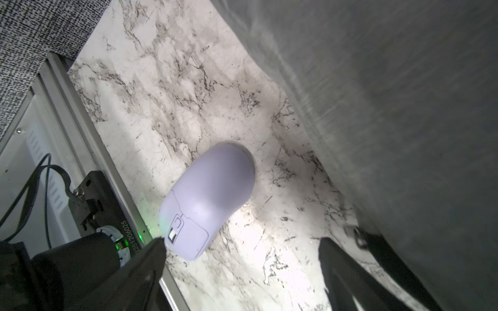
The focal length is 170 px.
How far ahead of the fingertips, along the gripper's axis, is the mouse, in centimetres?
5 centimetres
Which way should the end effector shift to line up with the mouse, left or right?
left
